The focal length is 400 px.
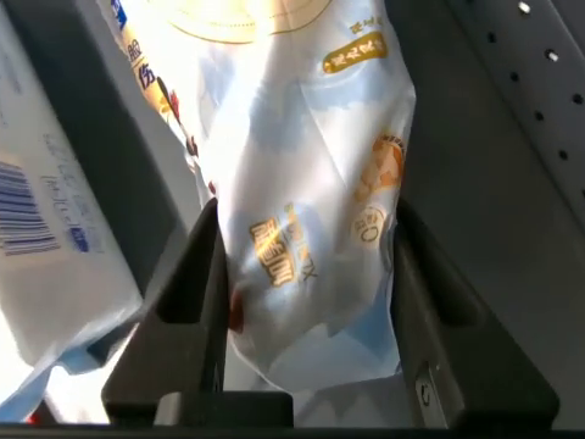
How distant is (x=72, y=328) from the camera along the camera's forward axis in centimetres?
11.2

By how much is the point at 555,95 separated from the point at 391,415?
184 mm

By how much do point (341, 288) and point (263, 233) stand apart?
0.025 m

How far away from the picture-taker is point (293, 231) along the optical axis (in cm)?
9.9

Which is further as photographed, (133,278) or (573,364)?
(573,364)

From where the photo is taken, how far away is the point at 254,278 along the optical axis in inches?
3.93

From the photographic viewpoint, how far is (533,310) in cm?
22.8

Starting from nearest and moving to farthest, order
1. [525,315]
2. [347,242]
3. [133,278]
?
[347,242] < [133,278] < [525,315]

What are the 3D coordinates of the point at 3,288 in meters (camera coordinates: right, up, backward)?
(-0.070, -0.017, -0.093)

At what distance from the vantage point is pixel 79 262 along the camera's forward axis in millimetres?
128

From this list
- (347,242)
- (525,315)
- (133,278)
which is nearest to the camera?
(347,242)

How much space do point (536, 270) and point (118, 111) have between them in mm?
241

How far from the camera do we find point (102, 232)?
0.527 ft

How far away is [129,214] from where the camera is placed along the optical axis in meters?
0.192

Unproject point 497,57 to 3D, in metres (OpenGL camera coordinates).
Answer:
(0.112, 0.088, -0.222)

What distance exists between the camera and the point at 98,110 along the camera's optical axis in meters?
0.192

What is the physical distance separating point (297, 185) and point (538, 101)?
0.601 ft

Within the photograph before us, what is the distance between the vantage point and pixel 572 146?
0.215 m

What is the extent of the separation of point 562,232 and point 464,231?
0.059 metres

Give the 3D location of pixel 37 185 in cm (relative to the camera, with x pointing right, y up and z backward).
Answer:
(-8.2, 1.1, -12.3)

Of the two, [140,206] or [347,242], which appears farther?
[140,206]

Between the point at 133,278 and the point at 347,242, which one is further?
the point at 133,278

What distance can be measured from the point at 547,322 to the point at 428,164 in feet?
0.366
